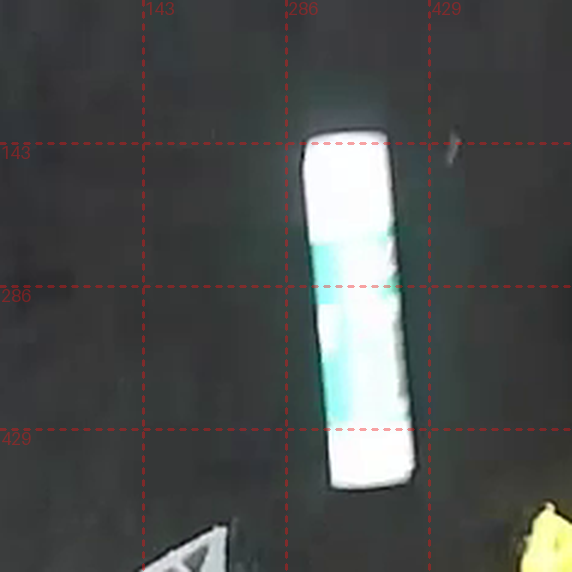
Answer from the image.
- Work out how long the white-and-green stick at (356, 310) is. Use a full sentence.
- The longest side of the white-and-green stick at (356, 310) is approximately 86 millimeters.
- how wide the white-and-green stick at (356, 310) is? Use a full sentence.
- From the image, the width of the white-and-green stick at (356, 310) is estimated at 20 millimeters.
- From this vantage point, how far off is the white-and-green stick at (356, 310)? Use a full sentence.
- The white-and-green stick at (356, 310) lies at roughly 263 millimeters from the camera.
